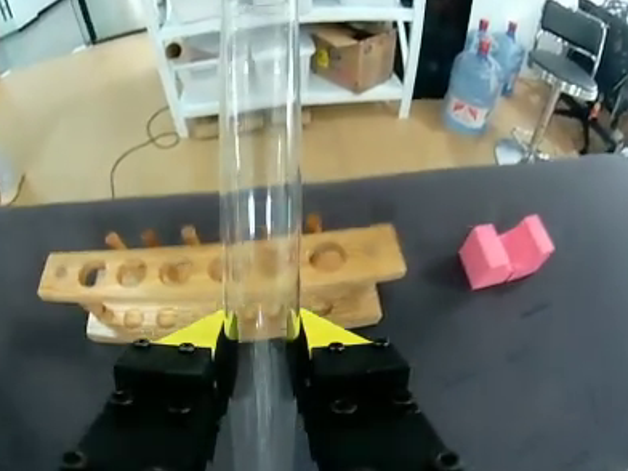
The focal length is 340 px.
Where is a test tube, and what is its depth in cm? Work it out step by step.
Location: (258, 114)
Edge pixels: (223, 253), (298, 253)
Span in pixels = 298 - 223 = 75 px
Physical span ≈ 2.2 cm
Depth = focal length · physical span / span in pixels = 340 · 2.2 / 75 = 10.0 cm
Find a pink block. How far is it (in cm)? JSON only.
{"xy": [483, 257], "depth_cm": 23.6}
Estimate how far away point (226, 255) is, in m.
0.096
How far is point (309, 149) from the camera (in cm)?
153.8
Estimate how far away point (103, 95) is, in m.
2.124
